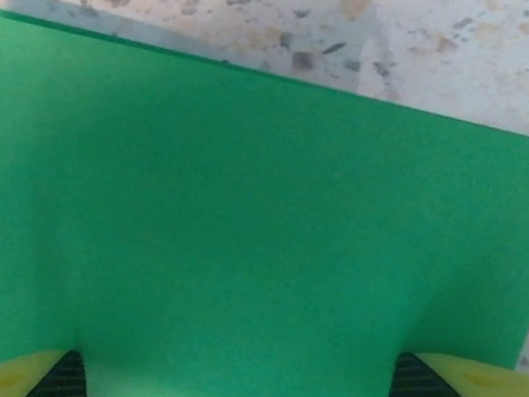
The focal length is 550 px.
Fingertips to the green sheet near (x=239, y=236), what's the distance? 2.5 cm
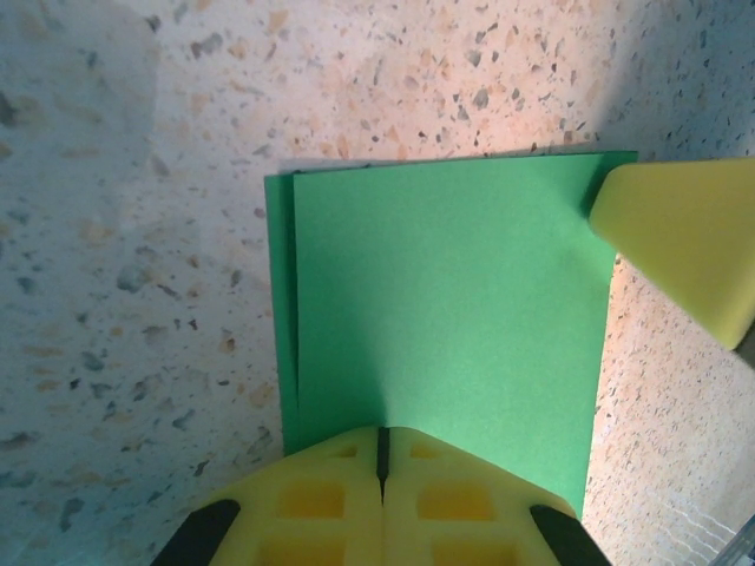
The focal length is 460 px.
Fingertips to the green paper near (x=452, y=277), what's the distance? 3.8 cm
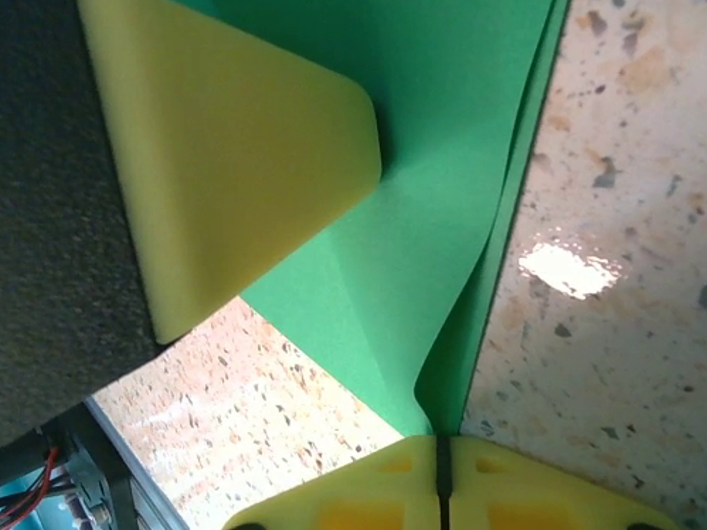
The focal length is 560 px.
Fingertips to the green sheet near (x=437, y=12), what's the distance? 7.0 cm
